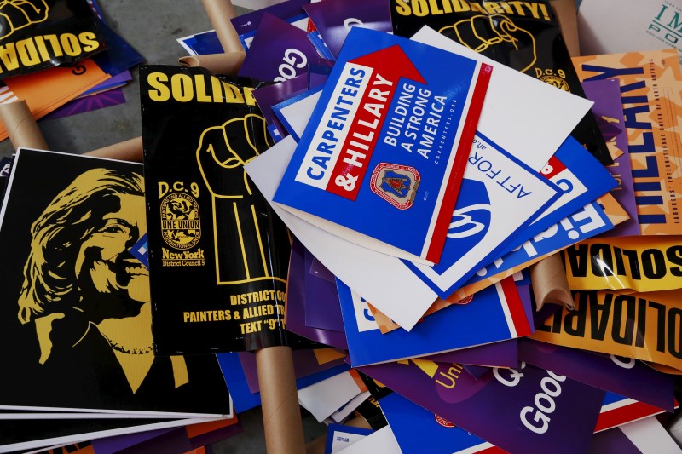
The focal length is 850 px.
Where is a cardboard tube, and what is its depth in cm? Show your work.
Location: (280, 401)
Endpoints: (272, 347), (287, 453)
Span in pixels = √((287 - 272)² + (453 - 347)²) = 107 px
Physical span ≈ 16.7 cm
Depth = focal length × physical span / span in pixels = 850 × 16.7 / 107 = 132.7 cm
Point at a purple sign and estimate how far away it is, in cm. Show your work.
Location: (503, 403)
Endpoints: (360, 369), (595, 423)
Span in pixels = √((595 - 360)² + (423 - 369)²) = 241 px
Physical span ≈ 39.1 cm
Depth = focal length × physical span / span in pixels = 850 × 39.1 / 241 = 137.9 cm
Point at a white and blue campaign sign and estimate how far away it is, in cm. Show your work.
Location: (388, 145)
Endpoints: (350, 240), (425, 46)
Span in pixels = √((425 - 350)² + (240 - 46)²) = 208 px
Physical span ≈ 34.1 cm
Depth = focal length × physical span / span in pixels = 850 × 34.1 / 208 = 139.4 cm
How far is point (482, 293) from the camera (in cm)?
136.5
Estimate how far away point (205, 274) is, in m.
1.35
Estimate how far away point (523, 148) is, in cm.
141.9
